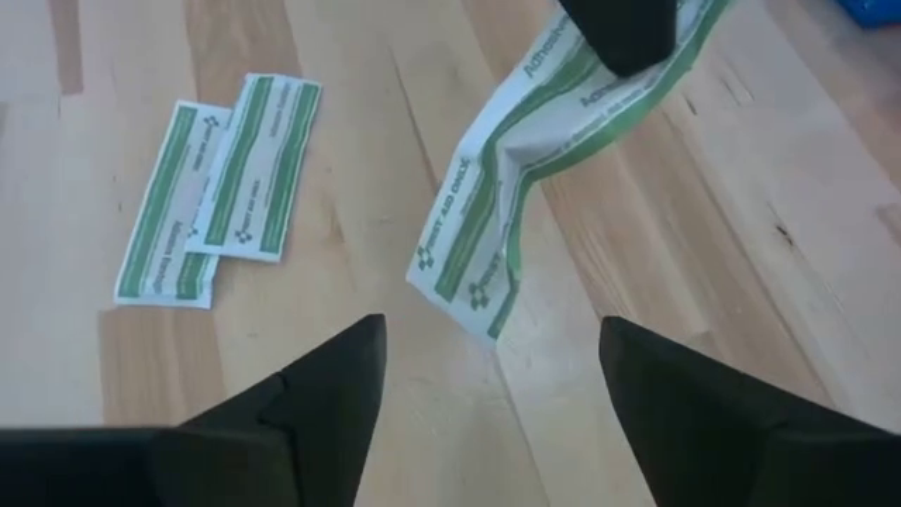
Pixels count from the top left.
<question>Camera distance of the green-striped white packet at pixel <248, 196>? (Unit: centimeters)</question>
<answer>The green-striped white packet at pixel <248, 196> has a depth from the camera of 18.5 cm.</answer>
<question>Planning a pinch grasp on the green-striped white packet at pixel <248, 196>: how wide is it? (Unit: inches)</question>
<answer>The physical width of the green-striped white packet at pixel <248, 196> comes out to 1.4 in.</answer>
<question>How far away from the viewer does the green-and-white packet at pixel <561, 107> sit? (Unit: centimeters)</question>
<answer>Relative to the camera, the green-and-white packet at pixel <561, 107> sits at a depth of 9.2 cm.</answer>
